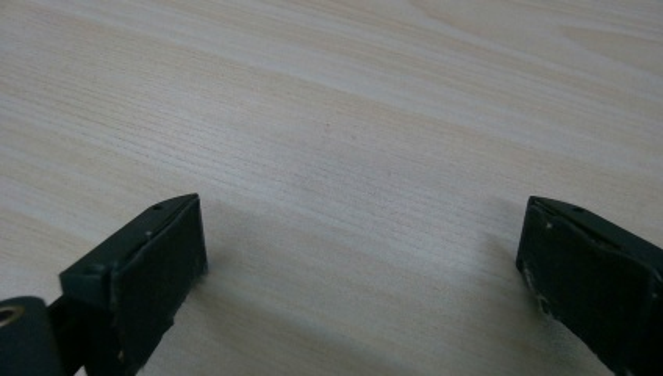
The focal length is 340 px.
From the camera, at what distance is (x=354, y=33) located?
142mm

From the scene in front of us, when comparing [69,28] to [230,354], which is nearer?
[230,354]

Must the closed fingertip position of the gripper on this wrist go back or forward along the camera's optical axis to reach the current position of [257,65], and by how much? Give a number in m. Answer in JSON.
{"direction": "forward", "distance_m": 0.022}

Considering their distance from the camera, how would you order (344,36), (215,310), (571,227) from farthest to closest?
(344,36), (215,310), (571,227)

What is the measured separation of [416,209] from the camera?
10.8 centimetres

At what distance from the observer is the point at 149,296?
63 mm

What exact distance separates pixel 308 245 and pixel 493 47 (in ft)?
0.364

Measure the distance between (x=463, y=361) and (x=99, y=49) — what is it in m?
0.172

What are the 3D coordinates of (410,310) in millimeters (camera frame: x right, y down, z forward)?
(22, 34, 94)

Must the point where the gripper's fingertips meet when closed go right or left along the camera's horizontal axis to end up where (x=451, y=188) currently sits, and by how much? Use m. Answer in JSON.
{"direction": "right", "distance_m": 0.030}

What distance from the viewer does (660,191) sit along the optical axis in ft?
0.363

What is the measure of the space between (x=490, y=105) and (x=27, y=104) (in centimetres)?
17.2

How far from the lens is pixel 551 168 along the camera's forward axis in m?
0.114

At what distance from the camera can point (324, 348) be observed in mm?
90

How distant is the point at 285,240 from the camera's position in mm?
103

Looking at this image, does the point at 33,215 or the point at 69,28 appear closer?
the point at 33,215

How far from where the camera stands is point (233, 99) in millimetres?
127

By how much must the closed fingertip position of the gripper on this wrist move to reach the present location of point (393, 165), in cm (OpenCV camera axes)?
(1.2, -1.4, 0.2)

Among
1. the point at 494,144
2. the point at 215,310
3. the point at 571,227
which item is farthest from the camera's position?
the point at 494,144

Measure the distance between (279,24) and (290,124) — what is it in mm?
53

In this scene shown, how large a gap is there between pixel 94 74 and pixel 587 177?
184mm

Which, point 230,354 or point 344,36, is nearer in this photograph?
point 230,354

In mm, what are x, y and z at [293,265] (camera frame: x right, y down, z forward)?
(-11, 23, 100)

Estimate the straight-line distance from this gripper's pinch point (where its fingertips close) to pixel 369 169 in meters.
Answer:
0.013

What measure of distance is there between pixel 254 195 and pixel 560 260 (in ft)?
0.276

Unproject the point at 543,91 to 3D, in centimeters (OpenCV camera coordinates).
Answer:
(8.1, -3.7, 12.9)

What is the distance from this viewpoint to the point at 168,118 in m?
0.123
